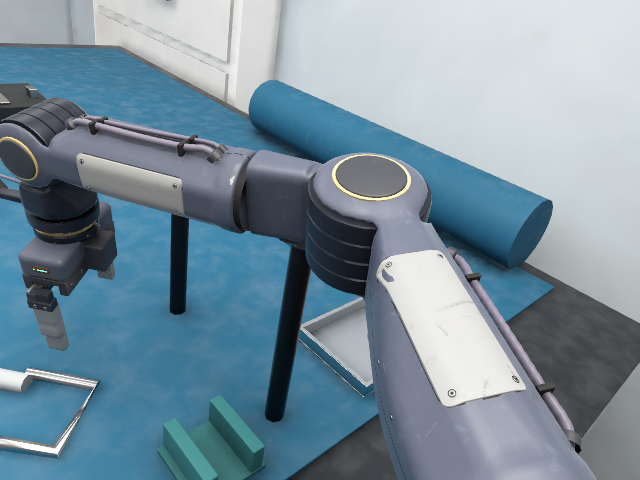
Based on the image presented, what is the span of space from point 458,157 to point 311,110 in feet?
1.446

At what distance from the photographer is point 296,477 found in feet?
1.887

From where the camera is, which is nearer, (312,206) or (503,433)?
(503,433)

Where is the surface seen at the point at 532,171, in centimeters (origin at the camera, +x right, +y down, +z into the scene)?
(54.7, -17.6, 126.7)

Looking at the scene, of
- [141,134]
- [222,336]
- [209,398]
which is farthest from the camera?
[222,336]

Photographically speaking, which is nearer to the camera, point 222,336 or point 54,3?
point 222,336

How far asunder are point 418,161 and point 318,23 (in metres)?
0.793

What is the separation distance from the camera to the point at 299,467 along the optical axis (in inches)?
22.84

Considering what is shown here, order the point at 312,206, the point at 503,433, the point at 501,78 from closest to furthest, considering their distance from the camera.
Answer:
1. the point at 503,433
2. the point at 312,206
3. the point at 501,78

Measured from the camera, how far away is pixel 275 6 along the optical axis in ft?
5.826

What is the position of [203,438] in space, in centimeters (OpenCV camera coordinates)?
(-13.8, 23.5, 58.3)

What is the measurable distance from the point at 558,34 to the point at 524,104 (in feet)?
0.562

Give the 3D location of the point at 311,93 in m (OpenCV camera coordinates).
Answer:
(-0.031, -0.530, 1.783)

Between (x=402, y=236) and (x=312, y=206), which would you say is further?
(x=312, y=206)

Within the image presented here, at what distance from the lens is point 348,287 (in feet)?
1.255

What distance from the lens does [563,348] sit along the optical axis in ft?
2.872

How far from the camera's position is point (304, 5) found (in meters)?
1.707

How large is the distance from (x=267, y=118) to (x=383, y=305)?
1.273 metres

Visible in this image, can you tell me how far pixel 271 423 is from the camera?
62.7 centimetres

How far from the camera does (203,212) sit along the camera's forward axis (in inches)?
15.93

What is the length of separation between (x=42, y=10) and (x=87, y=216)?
333.1cm

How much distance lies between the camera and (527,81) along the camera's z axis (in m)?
1.224

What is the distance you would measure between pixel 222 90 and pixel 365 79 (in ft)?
1.919
